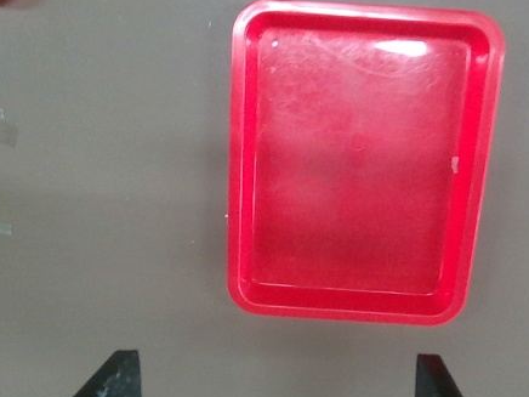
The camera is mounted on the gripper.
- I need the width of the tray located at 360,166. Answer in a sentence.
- That'd be about 26.3 centimeters.
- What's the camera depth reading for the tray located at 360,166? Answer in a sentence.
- It's 51.0 centimeters away.
